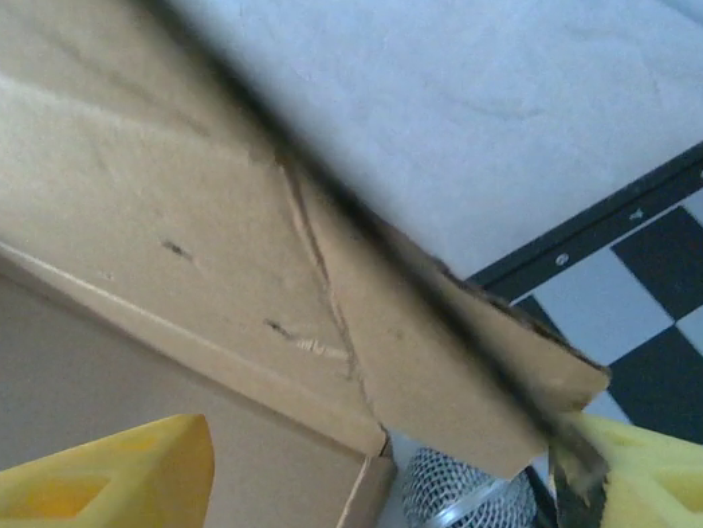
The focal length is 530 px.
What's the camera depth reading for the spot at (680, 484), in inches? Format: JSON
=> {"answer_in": 2.7}
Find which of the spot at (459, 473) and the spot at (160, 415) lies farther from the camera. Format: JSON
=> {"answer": "spot at (160, 415)"}
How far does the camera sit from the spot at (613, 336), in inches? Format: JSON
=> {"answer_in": 8.2}
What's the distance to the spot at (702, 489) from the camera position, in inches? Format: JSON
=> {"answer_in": 2.8}
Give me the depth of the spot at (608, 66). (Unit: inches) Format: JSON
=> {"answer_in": 12.1}
